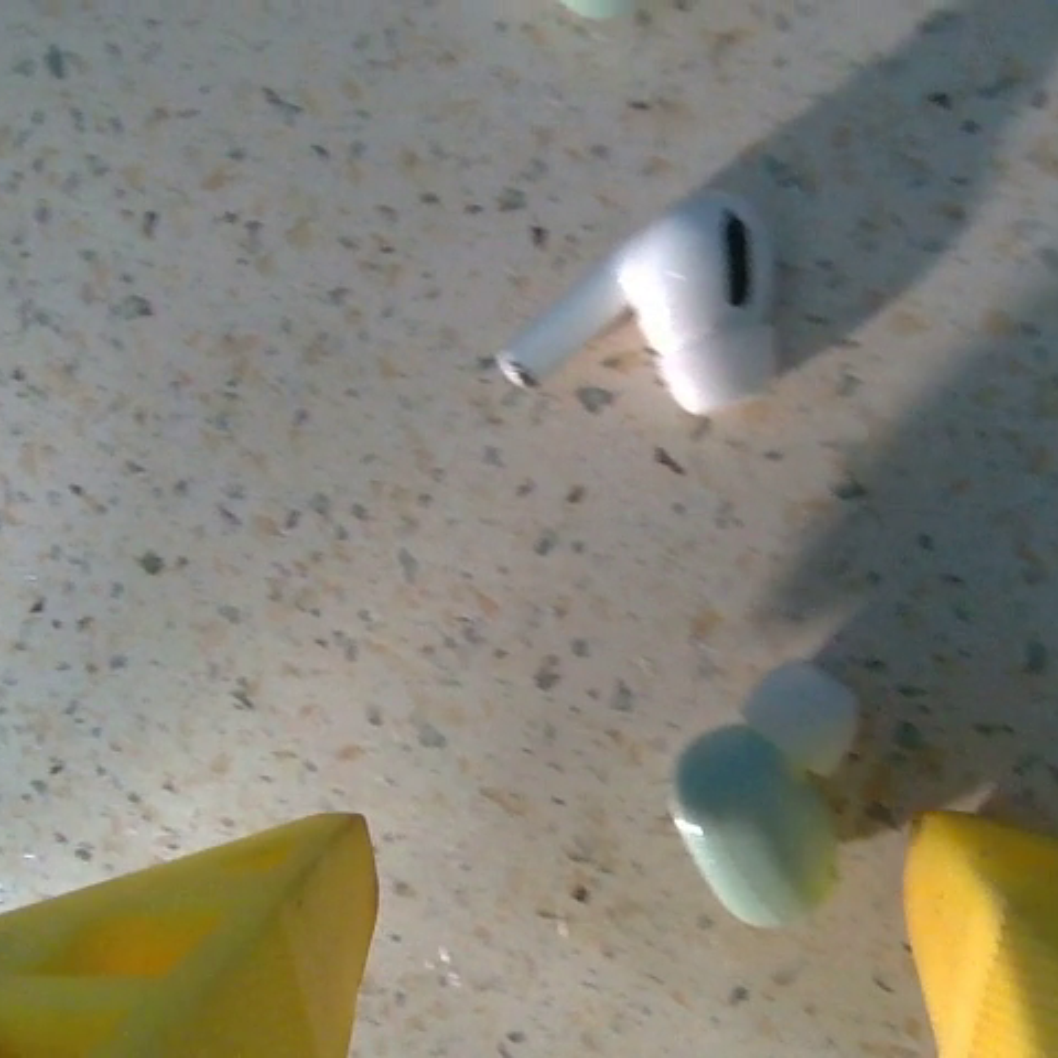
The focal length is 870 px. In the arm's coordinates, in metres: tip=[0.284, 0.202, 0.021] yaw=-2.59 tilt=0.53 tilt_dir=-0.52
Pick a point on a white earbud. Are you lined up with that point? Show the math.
White earbud: at (693, 274)
Going straight down, the gripper lands at: (661, 826)
Gap right in the picture: about 0.008 m
Gap up in the picture: about 0.061 m
Picture right, in the arm's axes = (cos(yaw), sin(yaw)) = (cos(-2.59), sin(-2.59)) = (-0.852, -0.524)
Picture up, in the arm's axes = (-sin(yaw), cos(yaw)) = (0.524, -0.852)
Move = gap right * picture right + gap up * picture up = 0.008 * (-0.852, -0.524) + 0.061 * (0.524, -0.852) = (0.025, -0.056) m
New position = tip + move = (0.284, 0.202) + (0.025, -0.056) = (0.309, 0.146) m
Distance to move = sqrt(0.025^2 + (-0.056)^2) = 0.061 m
Lined up (within 0.02 m)? 0.061 >= 0.02, so no
